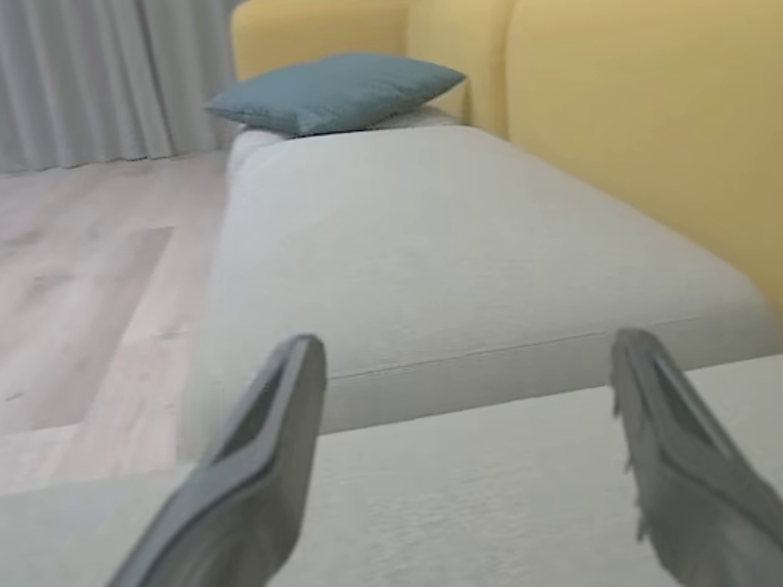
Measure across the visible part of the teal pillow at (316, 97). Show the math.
Actual span ≈ 63.1 cm
Endpoints: (214, 114), (463, 73)
Apparent span = sqrt((463 - 214)^2 + (114 - 73)^2) = 252 px
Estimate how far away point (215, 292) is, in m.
0.780
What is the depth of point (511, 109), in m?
1.584
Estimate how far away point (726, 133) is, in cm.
80.9
